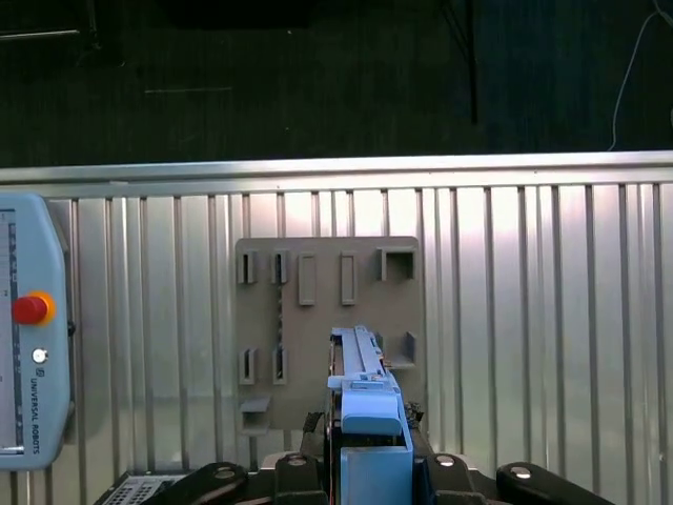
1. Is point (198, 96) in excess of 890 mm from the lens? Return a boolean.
True
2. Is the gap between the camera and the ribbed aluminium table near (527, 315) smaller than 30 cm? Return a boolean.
False
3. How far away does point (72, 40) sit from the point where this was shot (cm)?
I'd estimate 125.3 cm.
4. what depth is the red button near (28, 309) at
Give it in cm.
41.3 cm, roughly.
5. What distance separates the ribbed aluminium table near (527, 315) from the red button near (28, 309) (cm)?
My estimate is 53.3 cm.
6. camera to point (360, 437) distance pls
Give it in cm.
It's roughly 12.8 cm from the lens.
